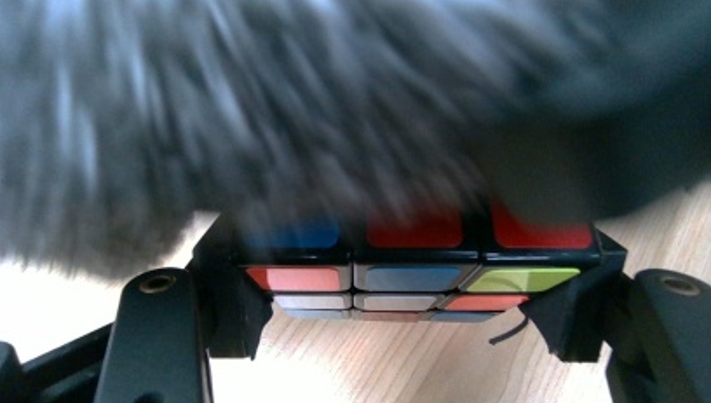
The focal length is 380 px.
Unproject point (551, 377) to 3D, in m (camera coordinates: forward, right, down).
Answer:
(0.124, 0.065, 0.058)

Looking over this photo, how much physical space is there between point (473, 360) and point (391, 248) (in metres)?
0.086

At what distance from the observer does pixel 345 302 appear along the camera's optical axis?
3.55 inches

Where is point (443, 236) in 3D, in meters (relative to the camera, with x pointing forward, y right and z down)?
(0.068, 0.016, 0.006)

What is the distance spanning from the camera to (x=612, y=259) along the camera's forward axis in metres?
0.071

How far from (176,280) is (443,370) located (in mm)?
99

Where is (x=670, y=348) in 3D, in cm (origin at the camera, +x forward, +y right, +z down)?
(5.3, 4.4, 2.1)

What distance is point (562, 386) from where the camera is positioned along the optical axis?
0.123 meters

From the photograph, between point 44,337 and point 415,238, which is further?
point 44,337

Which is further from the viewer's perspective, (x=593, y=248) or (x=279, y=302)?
(x=279, y=302)

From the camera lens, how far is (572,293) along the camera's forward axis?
73 millimetres

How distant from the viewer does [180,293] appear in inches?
2.62

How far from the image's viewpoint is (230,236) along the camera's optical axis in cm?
7.2

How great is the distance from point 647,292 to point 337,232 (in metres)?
0.054

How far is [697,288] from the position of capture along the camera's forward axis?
65mm

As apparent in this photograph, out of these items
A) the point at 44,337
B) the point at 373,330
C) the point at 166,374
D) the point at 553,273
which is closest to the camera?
the point at 166,374

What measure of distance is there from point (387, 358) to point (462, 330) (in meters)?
0.029

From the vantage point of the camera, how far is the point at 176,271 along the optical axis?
7.3 centimetres

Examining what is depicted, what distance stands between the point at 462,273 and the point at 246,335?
4.5 cm

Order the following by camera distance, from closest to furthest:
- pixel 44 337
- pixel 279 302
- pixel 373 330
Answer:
pixel 279 302 → pixel 373 330 → pixel 44 337

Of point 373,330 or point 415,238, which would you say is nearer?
point 415,238

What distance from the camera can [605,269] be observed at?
71 mm

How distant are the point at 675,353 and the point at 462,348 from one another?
8.8 cm
